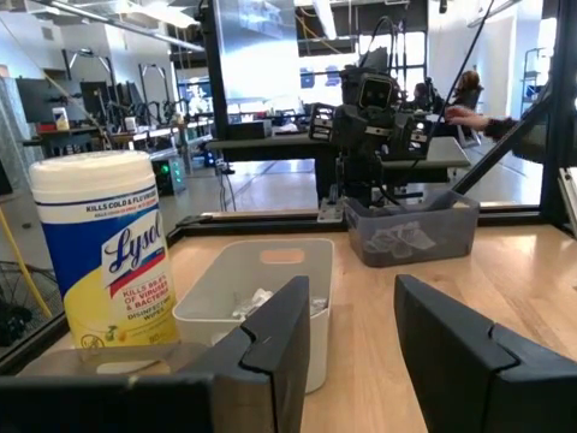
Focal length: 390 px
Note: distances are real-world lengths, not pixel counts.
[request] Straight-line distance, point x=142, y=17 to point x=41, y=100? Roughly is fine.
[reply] 1.7 m
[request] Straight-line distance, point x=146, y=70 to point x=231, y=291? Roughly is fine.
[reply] 5.5 m
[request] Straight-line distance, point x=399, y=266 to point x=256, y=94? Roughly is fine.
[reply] 0.9 m
